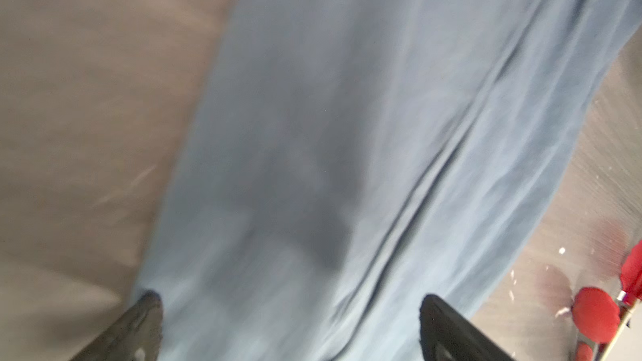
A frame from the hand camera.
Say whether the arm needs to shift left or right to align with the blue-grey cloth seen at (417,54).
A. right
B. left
A. right
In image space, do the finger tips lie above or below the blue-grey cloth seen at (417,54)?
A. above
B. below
B. below
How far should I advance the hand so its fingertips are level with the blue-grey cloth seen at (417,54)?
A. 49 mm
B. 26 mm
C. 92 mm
A. 49 mm
